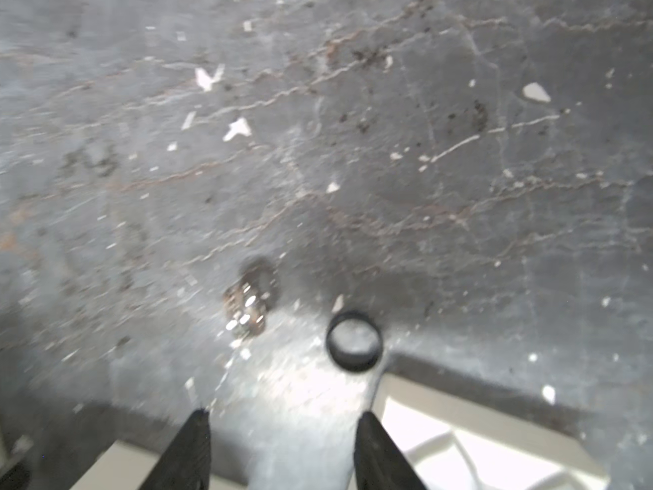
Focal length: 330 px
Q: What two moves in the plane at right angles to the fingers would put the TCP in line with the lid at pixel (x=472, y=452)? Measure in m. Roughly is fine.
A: 0.06 to the right, 0.03 down
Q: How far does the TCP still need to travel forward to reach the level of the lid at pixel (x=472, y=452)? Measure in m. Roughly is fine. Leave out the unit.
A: 0.01
